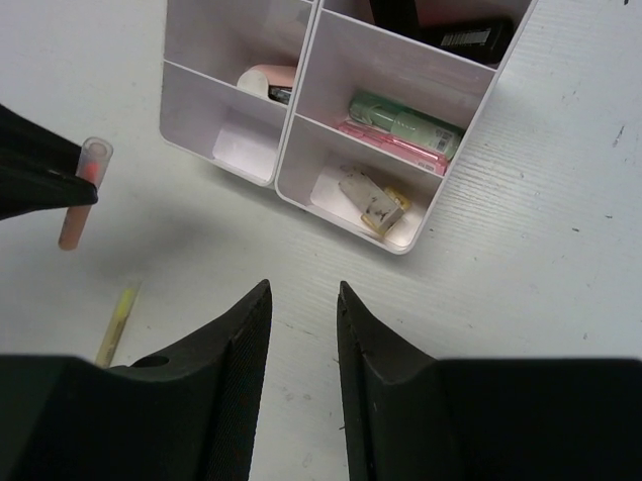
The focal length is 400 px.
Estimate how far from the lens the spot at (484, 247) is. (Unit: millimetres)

~288 mm

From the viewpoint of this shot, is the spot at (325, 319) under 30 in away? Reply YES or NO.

YES

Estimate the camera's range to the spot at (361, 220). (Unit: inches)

~12.1 in

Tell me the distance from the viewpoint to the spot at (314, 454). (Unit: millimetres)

~319 mm

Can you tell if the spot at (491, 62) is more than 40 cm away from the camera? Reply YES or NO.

NO

